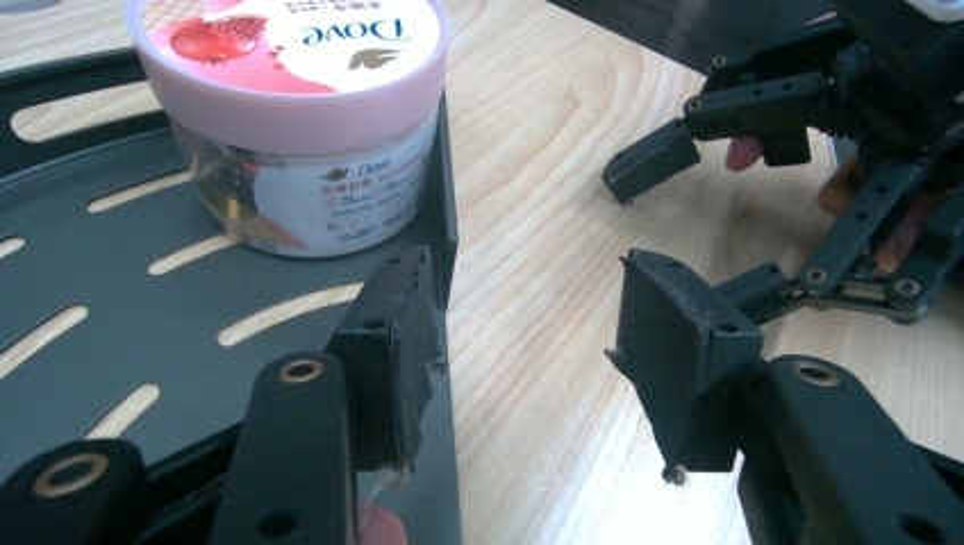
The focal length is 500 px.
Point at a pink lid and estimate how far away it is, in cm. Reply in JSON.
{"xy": [305, 76], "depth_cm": 13.8}
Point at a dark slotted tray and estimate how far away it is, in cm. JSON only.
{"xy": [142, 341], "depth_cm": 15.6}
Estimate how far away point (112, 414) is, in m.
0.142
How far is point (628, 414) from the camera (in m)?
0.170
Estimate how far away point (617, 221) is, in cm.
22.8
